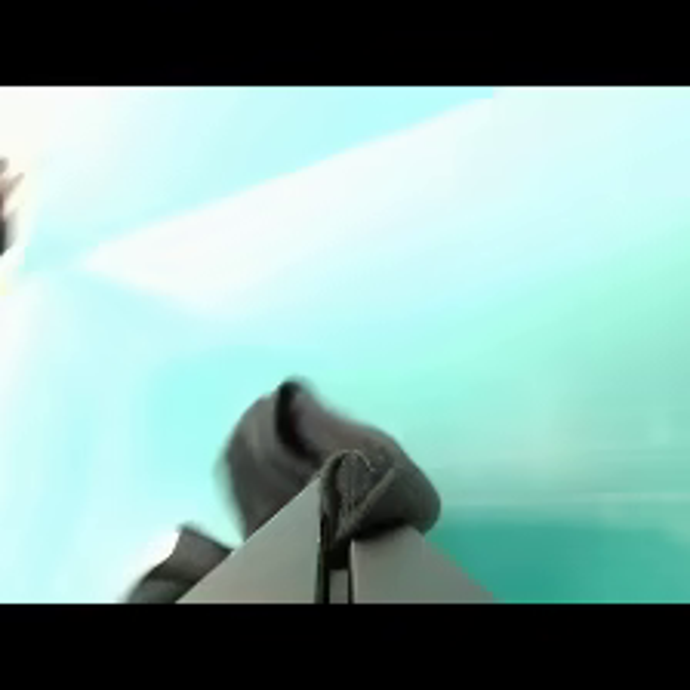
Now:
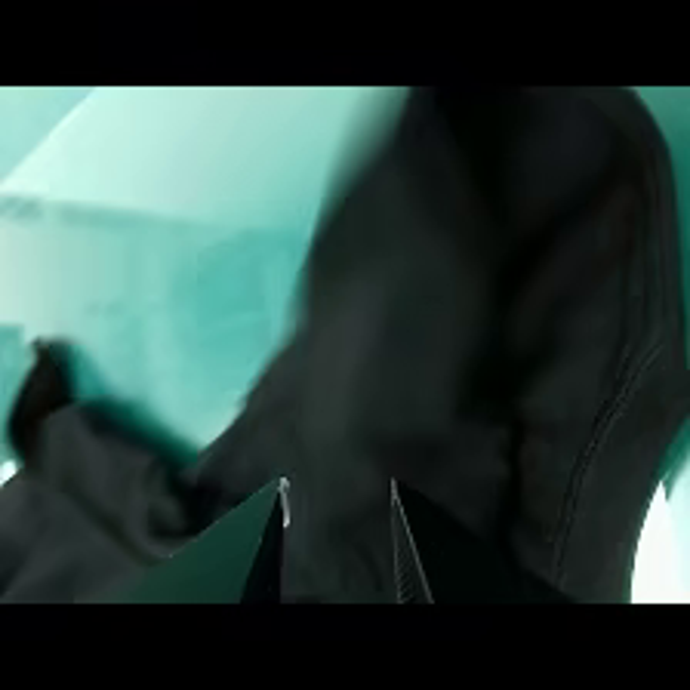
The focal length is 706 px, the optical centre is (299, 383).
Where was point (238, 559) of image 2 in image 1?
on the gripper
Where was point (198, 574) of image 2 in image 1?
on the gripper
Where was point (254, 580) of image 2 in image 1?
on the gripper
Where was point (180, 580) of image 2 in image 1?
on the gripper
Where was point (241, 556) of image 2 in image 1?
on the gripper
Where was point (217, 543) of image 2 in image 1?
on the gripper
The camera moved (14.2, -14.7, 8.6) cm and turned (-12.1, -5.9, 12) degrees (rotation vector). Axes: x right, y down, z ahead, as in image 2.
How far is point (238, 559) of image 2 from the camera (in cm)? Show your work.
In image 1: it moves with the camera, so can't triangulate
Estimated depth ~ 12.2 cm
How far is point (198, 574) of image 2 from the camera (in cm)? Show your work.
In image 1: it moves with the camera, so can't triangulate
Estimated depth ~ 11.4 cm
